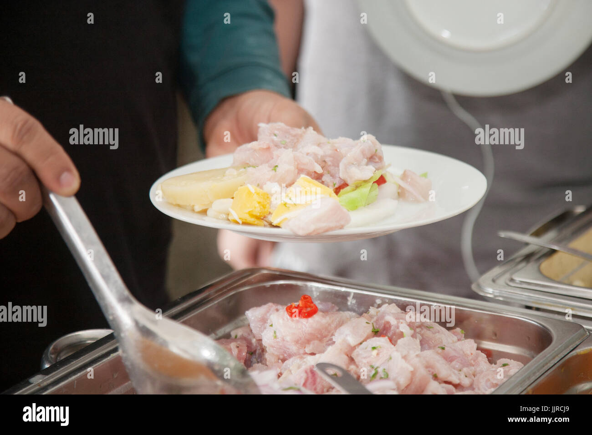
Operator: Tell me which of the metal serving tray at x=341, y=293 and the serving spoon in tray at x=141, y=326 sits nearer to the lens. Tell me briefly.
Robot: Going with the serving spoon in tray.
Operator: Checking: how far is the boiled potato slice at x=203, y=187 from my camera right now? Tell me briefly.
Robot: The depth is 27.6 inches.
